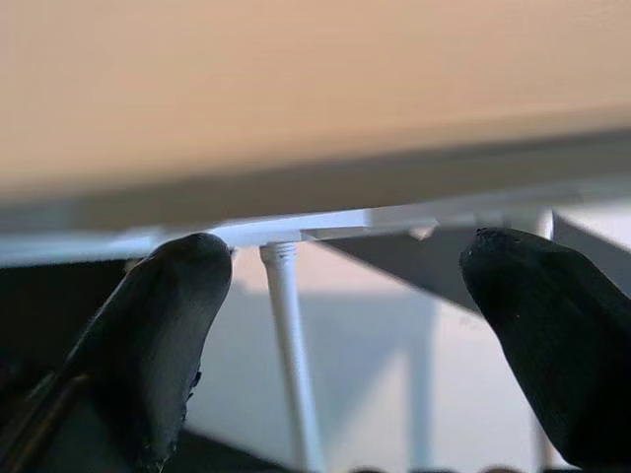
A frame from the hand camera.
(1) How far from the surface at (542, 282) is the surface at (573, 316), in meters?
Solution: Roughly 0.009 m
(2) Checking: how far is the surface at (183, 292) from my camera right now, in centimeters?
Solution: Roughly 7.5 cm
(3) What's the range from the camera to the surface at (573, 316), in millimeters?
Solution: Roughly 65 mm
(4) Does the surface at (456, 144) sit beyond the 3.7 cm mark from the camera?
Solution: Yes
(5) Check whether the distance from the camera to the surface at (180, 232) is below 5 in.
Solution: Yes
